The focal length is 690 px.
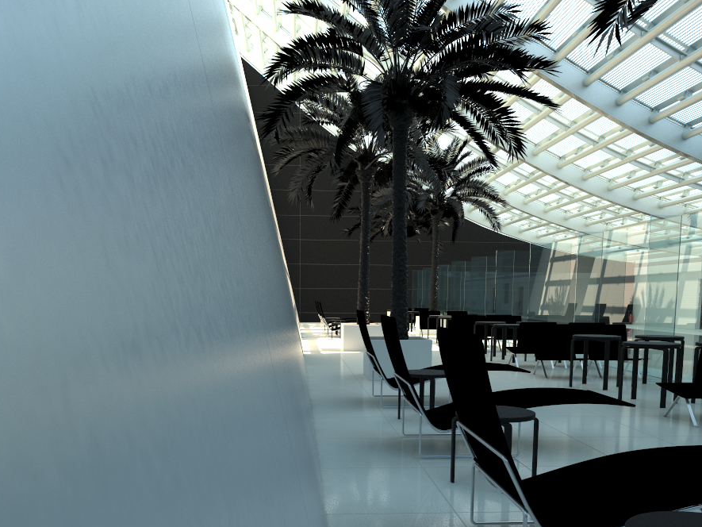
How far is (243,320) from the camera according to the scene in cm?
134

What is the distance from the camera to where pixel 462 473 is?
5016 mm

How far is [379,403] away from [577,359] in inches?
180

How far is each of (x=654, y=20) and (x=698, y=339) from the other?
749 centimetres

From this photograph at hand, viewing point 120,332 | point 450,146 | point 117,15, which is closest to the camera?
point 120,332

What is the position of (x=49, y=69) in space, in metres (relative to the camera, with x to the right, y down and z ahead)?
(-0.17, -0.11, 0.42)

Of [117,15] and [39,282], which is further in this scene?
[117,15]

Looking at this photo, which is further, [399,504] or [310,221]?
[310,221]

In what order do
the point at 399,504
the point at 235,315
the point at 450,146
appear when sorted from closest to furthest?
1. the point at 235,315
2. the point at 399,504
3. the point at 450,146

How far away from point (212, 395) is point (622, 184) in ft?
80.0

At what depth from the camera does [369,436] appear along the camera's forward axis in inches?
250

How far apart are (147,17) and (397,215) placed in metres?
10.6

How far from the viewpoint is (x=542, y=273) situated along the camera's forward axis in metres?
16.9

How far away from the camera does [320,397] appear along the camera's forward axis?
8931 mm

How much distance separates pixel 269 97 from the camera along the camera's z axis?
3629 centimetres

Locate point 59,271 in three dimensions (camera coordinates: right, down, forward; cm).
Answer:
(-14, 0, 34)

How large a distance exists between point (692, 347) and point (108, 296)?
38.3 ft

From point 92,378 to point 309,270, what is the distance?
117ft

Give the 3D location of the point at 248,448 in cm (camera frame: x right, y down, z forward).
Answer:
(-14, 26, 93)

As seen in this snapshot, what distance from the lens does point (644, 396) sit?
9.30 metres

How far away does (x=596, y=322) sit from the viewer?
12983 millimetres

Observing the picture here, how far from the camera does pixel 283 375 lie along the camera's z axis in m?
2.57
